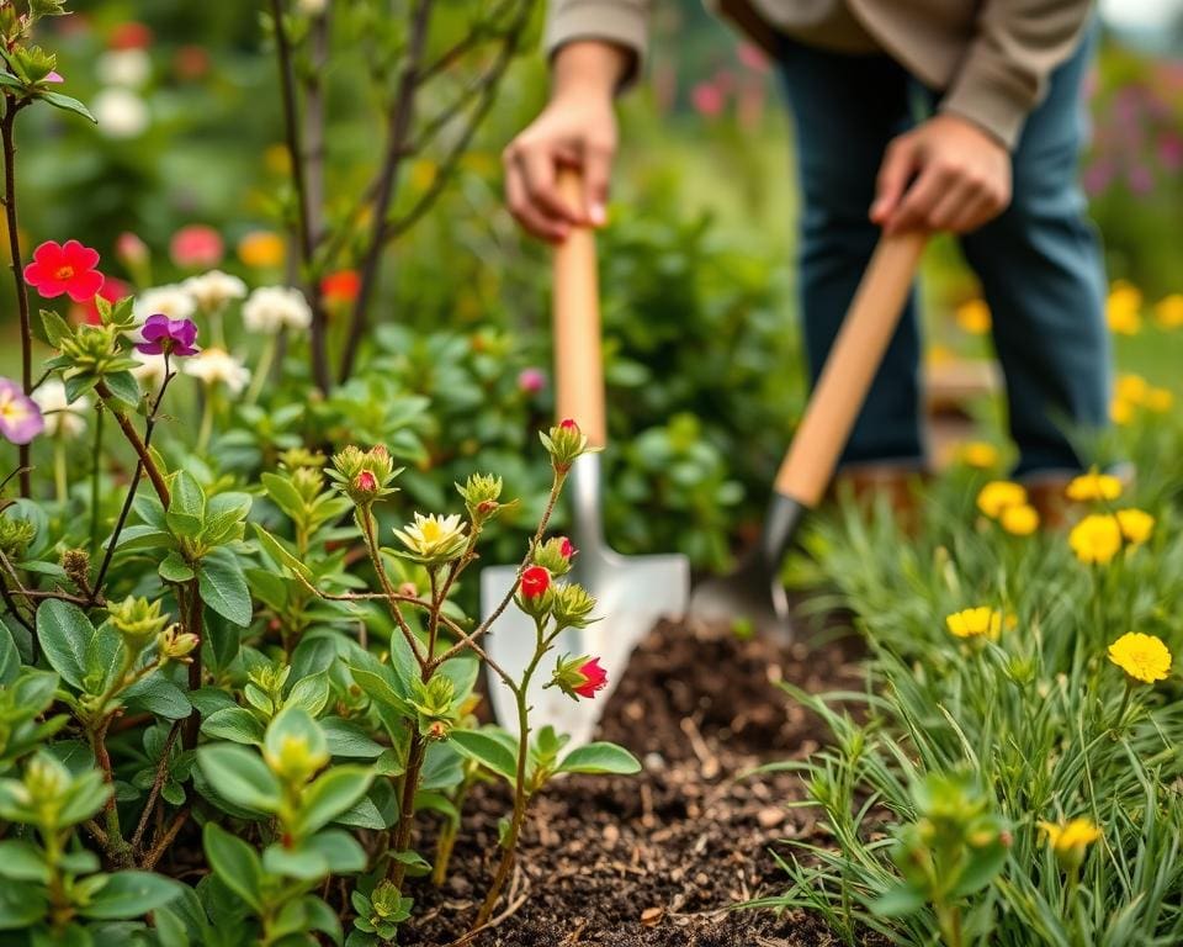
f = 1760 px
<question>At what distance from the camera does the wooden shovel handle at (578, 324) appear, in feet? Round it.</question>
<answer>About 4 feet.</answer>
<question>What's the z-distance of the green leaf at (131, 895) from the camera, in feet? Round it.</question>
<answer>About 3 feet.</answer>
<question>Camera-to-shovel at (584, 487) range, in feet? Round it.</question>
<answer>About 4 feet.</answer>
